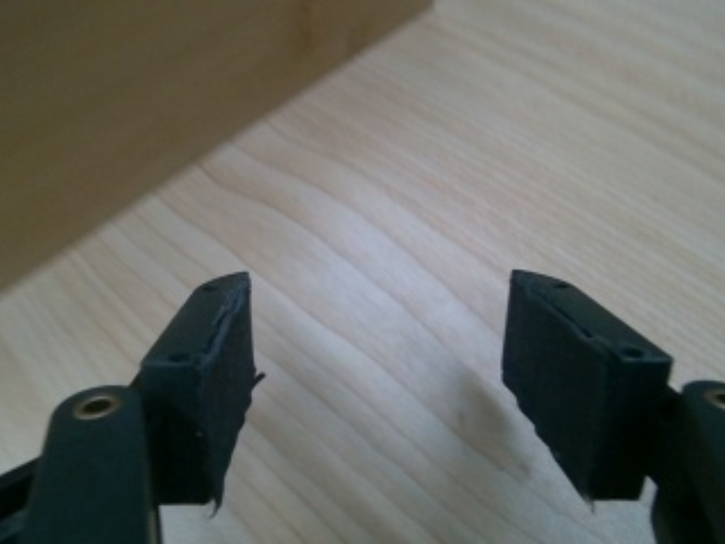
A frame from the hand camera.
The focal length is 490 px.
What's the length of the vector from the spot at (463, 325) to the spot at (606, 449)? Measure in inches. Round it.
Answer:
2
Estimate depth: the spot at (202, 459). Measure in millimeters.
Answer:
67
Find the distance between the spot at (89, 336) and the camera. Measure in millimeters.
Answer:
118
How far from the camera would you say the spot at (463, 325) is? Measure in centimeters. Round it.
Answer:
12
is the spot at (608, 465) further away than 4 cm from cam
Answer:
yes
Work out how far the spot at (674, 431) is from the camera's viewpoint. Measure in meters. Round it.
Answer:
0.07
